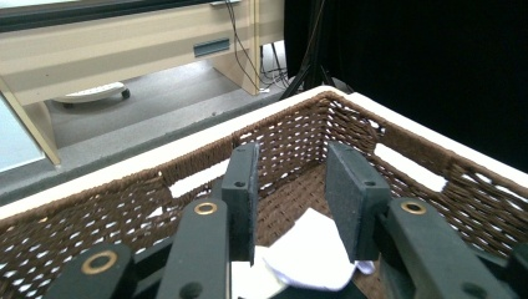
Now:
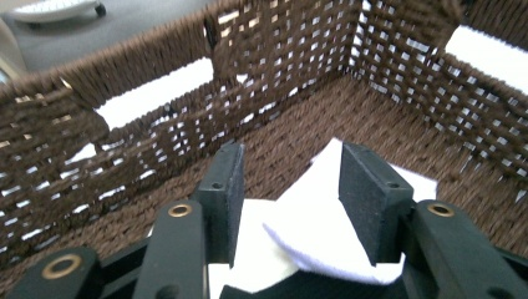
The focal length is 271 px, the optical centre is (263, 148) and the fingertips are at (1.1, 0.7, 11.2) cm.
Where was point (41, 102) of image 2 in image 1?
[147, 183]
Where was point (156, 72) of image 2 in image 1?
[203, 166]
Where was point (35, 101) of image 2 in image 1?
[144, 182]
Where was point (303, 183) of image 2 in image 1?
[290, 234]
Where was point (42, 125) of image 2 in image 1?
[142, 195]
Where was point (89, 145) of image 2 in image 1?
[160, 207]
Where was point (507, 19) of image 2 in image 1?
[398, 142]
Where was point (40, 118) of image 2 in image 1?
[142, 191]
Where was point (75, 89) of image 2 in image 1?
[164, 176]
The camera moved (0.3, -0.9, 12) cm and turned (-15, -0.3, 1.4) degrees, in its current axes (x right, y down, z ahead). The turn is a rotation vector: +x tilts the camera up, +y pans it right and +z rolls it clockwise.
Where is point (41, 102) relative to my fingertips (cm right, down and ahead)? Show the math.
In image 1: (147, 183)
Lens distortion: small
Corrected for the turn = (147, 183) rotated by (15, 0.3, -1.4) degrees = (149, 114)
Disparity in x = 149 - 41 = 108 px
Pixels from centre = 149 - 263 = -114 px
Depth = (focal length × move right - pixels from centre × move ahead) / disparity = (271 × 0.3 - (-114) × 12) / 108 = (81.3 - (-1368)) / 108 = 1449.3 / 108 = 13.4 cm
Right of the camera = (x - centre x) × depth / focal length = (41 - 263) × 13.4 / 271 = -11.0 cm
Down from the camera = (y - centre y) × depth / focal length = (102 - 148) × 13.4 / 271 = -2.3 cm
Offset = (right, down, depth) - fingertips = (-11.0, -2.3, 13.4) - (1.1, 0.7, 11.2) = (-12.1, -3.0, 2.2) cm
Would closing now pinch that exact spot? no
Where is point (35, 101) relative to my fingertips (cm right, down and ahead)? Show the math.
In image 1: (144, 182)
Lens distortion: small
Corrected for the turn = (144, 182) rotated by (15, 0.3, -1.4) degrees = (146, 114)
Disparity in x = 146 - 35 = 111 px
Pixels from centre = 146 - 263 = -117 px
Depth = (focal length × move right - pixels from centre × move ahead) / disparity = (271 × 0.3 - (-117) × 12) / 111 = (81.3 - (-1404)) / 111 = 1485.3 / 111 = 13.4 cm
Right of the camera = (x - centre x) × depth / focal length = (35 - 263) × 13.4 / 271 = -11.3 cm
Down from the camera = (y - centre y) × depth / focal length = (101 - 148) × 13.4 / 271 = -2.3 cm
Offset = (right, down, depth) - fingertips = (-11.3, -2.3, 13.4) - (1.1, 0.7, 11.2) = (-12.4, -3.0, 2.2) cm
Would closing now pinch that exact spot? no
